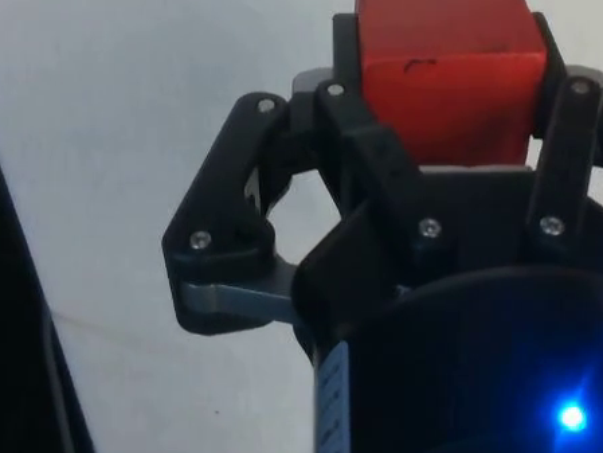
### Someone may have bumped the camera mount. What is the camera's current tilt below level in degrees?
47

